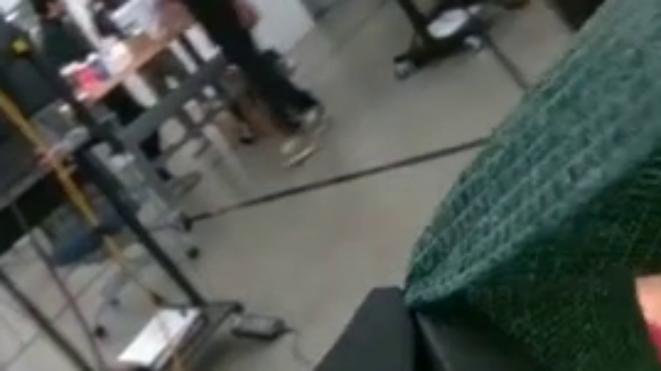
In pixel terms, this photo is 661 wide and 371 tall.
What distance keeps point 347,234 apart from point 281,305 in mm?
446

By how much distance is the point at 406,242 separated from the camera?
304.2cm

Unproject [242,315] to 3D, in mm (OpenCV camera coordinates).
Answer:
(-348, 514, 3148)

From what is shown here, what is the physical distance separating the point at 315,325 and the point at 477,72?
6.239 feet

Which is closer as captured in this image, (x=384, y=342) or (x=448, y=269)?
(x=384, y=342)

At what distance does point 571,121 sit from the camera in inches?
3.98

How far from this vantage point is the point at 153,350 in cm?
303.5

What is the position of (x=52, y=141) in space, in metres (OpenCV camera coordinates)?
(-0.939, -0.149, 2.699)

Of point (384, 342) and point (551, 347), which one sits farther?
point (551, 347)

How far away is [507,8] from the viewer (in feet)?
15.547

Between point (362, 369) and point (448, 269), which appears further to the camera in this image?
point (448, 269)

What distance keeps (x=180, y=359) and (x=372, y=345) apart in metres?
2.998

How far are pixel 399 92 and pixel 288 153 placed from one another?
80.9cm

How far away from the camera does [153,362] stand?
9.691ft

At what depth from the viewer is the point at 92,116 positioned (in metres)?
2.806

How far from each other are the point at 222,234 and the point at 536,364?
441.3cm

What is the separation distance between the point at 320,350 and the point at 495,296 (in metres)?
2.671

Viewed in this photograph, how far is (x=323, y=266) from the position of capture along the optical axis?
3286 millimetres

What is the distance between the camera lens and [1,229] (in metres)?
2.711

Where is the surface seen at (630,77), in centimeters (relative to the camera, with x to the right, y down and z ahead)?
(3.7, -1.3, 9.8)

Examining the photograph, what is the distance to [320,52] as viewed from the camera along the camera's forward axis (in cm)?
596.7
